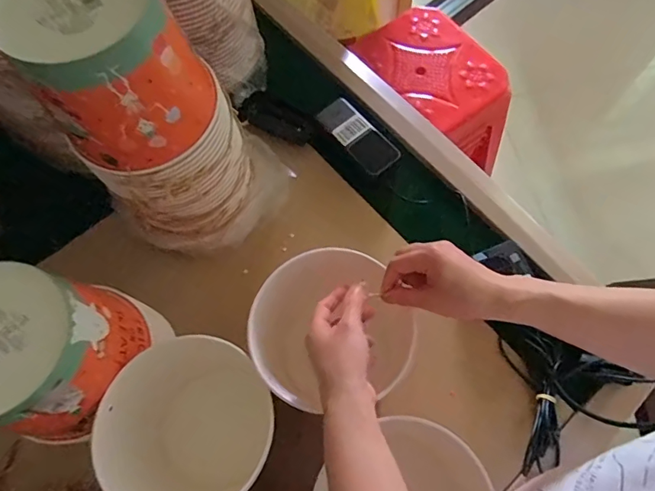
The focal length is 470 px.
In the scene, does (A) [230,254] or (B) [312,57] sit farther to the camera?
(B) [312,57]

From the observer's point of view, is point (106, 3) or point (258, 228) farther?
point (258, 228)

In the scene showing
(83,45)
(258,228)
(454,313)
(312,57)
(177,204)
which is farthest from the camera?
(312,57)

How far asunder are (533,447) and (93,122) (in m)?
0.551

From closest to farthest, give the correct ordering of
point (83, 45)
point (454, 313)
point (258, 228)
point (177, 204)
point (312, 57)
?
point (83, 45) < point (454, 313) < point (177, 204) < point (258, 228) < point (312, 57)

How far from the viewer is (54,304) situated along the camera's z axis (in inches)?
16.36

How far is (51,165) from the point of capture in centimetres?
67.4

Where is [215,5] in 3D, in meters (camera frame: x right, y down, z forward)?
(-0.142, -0.307, 0.612)

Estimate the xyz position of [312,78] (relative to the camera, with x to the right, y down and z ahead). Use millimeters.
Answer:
(-21, -259, 734)

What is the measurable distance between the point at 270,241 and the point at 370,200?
0.496 feet

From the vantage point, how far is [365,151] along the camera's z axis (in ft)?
2.121

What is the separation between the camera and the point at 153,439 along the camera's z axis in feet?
1.445

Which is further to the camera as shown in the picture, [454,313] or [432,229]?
[432,229]

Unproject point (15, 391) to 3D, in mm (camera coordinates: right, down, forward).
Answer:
(-241, 114, 386)

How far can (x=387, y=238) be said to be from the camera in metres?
0.631

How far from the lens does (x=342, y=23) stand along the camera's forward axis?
1.174 m

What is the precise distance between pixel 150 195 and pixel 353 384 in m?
0.301

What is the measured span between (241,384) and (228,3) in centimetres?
48.0

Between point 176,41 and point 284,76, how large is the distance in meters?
0.325

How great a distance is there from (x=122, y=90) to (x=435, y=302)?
0.326 metres

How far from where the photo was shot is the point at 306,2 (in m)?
1.113

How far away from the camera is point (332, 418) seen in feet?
1.206

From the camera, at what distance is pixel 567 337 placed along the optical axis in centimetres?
40.6
